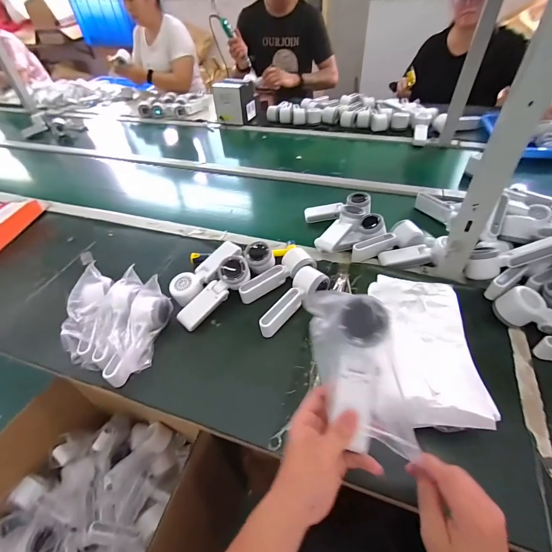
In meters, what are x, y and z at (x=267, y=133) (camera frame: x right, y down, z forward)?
(-0.037, -0.608, 1.312)

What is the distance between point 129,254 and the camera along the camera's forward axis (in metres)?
0.757

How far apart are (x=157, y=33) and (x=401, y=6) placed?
1244 millimetres

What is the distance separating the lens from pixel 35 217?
90.1cm

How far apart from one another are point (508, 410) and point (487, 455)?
7.9 centimetres

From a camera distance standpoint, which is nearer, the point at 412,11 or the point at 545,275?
the point at 545,275

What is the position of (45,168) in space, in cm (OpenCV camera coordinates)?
(-156.4, -72.6, 208.6)

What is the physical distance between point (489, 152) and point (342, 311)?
356 millimetres

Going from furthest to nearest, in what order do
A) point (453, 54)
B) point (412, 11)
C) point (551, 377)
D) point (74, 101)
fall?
point (74, 101)
point (412, 11)
point (453, 54)
point (551, 377)

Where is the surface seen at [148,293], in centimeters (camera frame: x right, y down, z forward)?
(-24.0, 3.2, 57.8)

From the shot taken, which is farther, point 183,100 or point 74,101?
point 74,101

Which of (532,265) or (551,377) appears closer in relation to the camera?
(551,377)

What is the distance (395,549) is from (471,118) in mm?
1121

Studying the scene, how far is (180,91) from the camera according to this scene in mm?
1640

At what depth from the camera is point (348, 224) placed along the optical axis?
71.7cm

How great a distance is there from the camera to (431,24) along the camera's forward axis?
1356 millimetres

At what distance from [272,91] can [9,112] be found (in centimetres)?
158.6

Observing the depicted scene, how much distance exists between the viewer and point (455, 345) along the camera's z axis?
46.9 cm

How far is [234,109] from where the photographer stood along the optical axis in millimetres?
1255

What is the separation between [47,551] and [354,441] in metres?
0.694

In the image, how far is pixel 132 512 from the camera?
67.3 centimetres

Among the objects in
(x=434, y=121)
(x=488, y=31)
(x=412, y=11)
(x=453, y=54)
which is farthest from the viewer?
(x=412, y=11)

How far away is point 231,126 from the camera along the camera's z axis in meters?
1.300
